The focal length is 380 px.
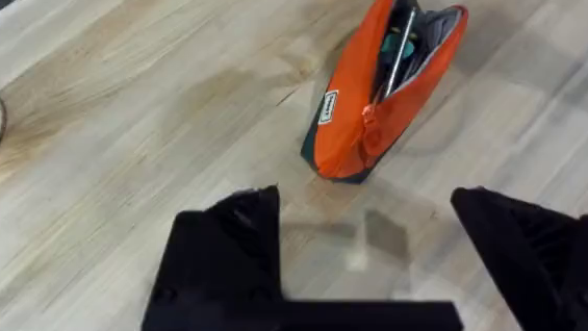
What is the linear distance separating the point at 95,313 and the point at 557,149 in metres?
0.539

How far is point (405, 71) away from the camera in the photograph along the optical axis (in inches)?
17.38

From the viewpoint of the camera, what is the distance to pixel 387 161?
0.434m

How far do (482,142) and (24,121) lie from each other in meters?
0.521

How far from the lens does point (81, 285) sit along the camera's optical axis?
37.3cm

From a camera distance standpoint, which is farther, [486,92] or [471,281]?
[486,92]

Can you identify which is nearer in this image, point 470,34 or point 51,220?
point 51,220

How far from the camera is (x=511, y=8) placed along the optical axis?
0.503 metres

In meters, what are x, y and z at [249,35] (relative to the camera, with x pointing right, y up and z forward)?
(-0.055, 0.158, 0.461)

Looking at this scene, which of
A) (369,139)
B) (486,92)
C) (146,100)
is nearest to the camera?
(369,139)

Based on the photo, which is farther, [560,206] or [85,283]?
[560,206]

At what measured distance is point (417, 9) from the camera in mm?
430

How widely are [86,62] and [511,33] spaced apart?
0.523 metres

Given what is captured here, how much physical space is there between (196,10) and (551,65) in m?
0.447

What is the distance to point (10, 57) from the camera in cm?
42.9

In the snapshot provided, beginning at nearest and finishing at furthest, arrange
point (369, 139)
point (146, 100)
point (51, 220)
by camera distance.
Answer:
point (369, 139) → point (51, 220) → point (146, 100)

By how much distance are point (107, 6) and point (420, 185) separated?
42.9 centimetres

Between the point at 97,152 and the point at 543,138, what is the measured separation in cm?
51.3

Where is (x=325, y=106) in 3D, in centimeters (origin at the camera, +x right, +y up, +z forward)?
(3.3, 6.2, 40.4)

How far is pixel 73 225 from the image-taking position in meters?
0.387

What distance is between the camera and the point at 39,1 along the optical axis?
1.478ft

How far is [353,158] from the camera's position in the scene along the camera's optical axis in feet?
1.211

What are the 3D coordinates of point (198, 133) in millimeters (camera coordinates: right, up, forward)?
(-108, 36, 424)
